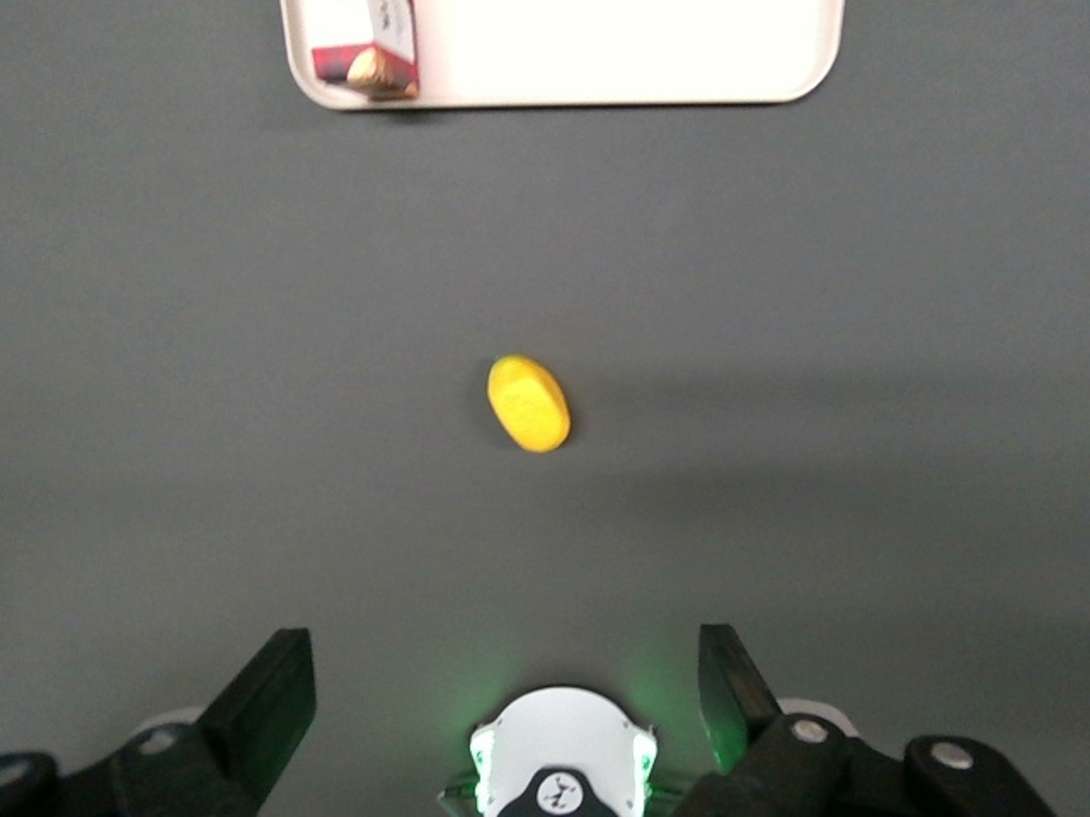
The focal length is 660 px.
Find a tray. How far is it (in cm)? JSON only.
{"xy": [682, 41], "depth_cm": 45.3}
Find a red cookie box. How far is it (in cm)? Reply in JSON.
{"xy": [367, 41], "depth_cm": 40.0}
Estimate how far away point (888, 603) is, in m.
0.606
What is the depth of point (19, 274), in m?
0.533
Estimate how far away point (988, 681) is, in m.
0.632
